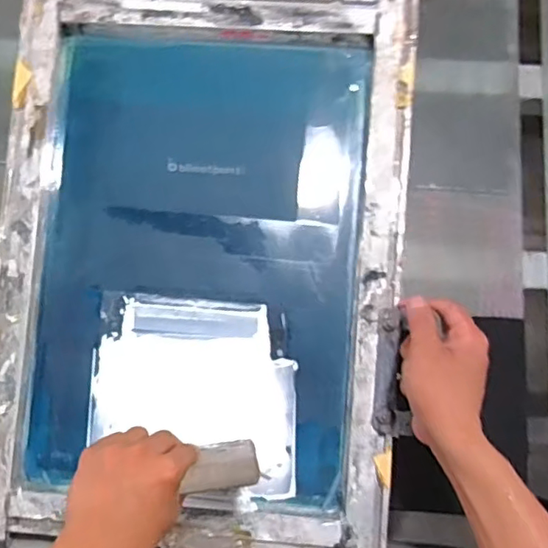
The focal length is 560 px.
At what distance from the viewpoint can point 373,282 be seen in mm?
542

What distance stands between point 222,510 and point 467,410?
23.4cm

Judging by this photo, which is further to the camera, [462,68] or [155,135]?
[462,68]

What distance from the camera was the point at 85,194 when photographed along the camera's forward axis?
559 millimetres

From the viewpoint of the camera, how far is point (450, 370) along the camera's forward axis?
18.13 inches

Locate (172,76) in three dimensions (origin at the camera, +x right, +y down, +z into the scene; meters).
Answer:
(-0.104, -0.195, 0.561)

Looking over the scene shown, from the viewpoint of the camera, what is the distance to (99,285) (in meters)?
0.550

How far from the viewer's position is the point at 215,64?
563 mm

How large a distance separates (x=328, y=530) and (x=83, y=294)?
32.5cm

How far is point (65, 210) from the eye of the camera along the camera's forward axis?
0.558m

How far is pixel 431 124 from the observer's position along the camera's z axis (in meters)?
0.629

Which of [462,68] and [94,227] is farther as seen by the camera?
[462,68]

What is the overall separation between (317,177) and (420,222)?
125 millimetres

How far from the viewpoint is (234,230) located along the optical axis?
566 millimetres

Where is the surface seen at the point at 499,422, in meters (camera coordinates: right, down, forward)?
(0.217, 0.148, 0.577)

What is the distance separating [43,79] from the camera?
0.544 metres

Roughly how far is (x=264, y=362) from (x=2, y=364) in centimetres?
25.4

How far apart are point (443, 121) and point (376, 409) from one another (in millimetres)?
314

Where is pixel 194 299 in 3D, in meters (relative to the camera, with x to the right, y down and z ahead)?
(-0.082, 0.027, 0.554)

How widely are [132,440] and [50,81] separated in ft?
1.193
